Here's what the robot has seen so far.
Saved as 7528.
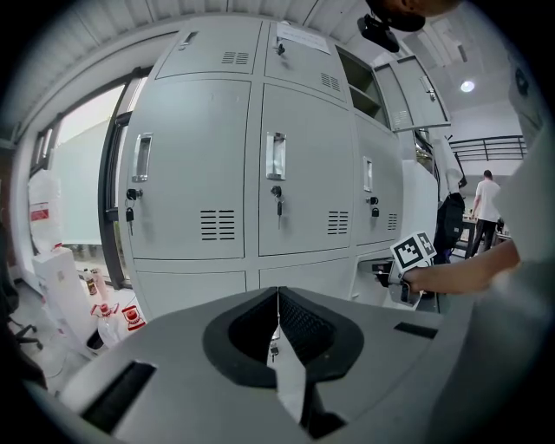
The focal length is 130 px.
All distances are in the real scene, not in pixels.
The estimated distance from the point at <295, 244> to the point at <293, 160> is 7.6 inches.
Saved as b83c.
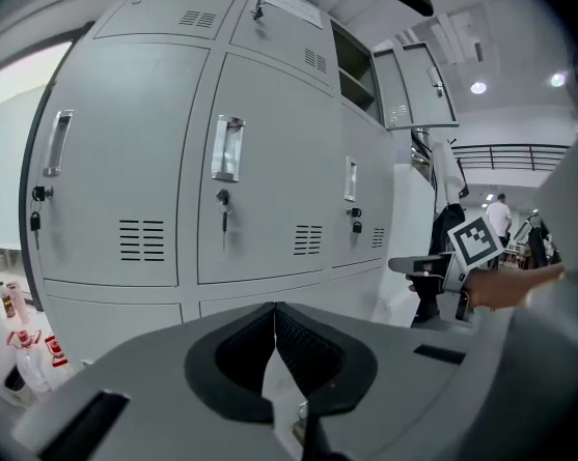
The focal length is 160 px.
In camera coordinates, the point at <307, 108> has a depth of 11.0 inches.
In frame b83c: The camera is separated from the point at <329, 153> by 12.8 inches.
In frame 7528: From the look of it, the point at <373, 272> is 11.3 inches from the camera.
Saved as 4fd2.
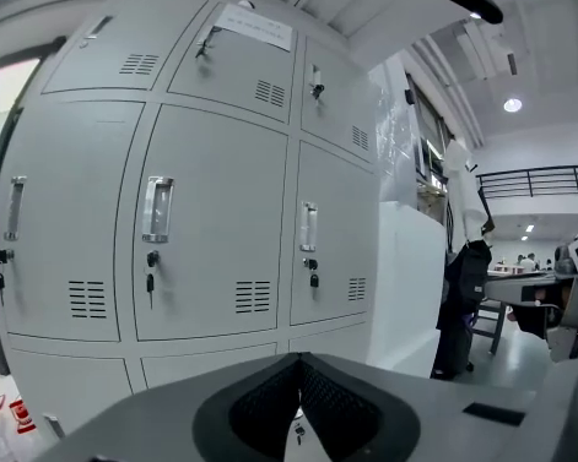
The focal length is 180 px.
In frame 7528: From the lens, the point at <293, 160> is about 10.8 inches away.
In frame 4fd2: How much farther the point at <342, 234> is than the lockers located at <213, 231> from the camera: 5.7 inches.
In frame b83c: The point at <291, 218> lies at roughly 11.5 inches from the camera.
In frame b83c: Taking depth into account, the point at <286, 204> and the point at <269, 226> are 2.1 inches apart.
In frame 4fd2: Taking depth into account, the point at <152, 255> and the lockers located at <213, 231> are 4.2 inches apart.
